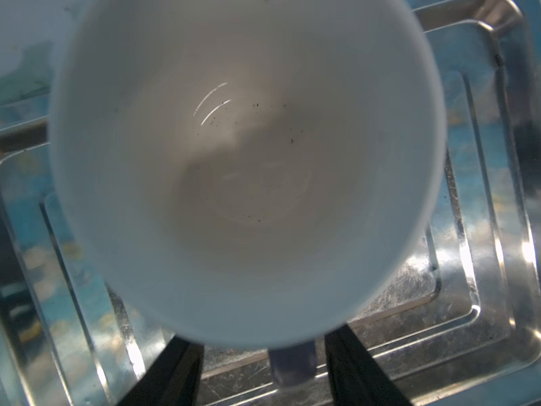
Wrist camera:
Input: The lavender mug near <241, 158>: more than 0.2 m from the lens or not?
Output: No
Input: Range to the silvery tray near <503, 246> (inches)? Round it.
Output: Around 6 in.
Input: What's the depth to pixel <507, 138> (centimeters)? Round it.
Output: Roughly 15 cm.
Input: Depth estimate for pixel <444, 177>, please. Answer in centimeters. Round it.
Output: The camera is 15 cm from pixel <444, 177>.
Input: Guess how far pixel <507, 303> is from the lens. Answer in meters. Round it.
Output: The camera is 0.16 m from pixel <507, 303>.
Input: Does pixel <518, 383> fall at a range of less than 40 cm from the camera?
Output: Yes
